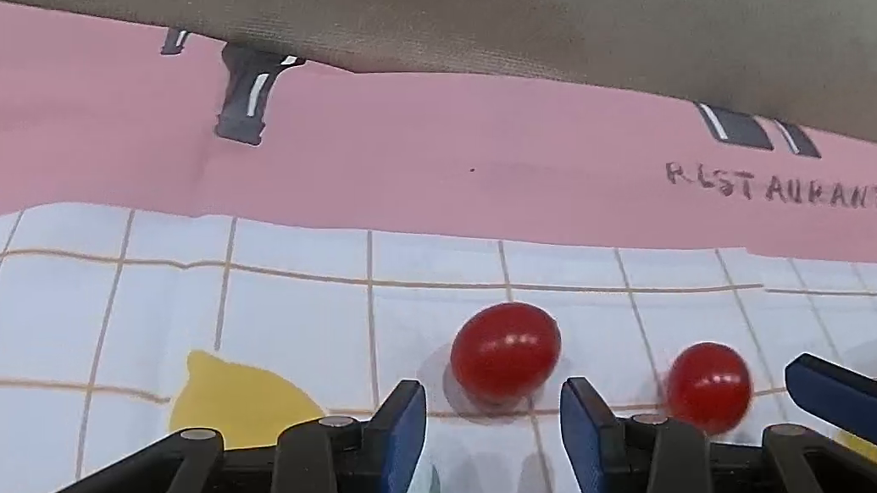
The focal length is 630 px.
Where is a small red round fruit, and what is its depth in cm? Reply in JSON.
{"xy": [506, 349], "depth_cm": 18.1}
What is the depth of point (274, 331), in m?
0.19
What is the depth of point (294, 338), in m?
0.19
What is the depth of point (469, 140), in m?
0.27
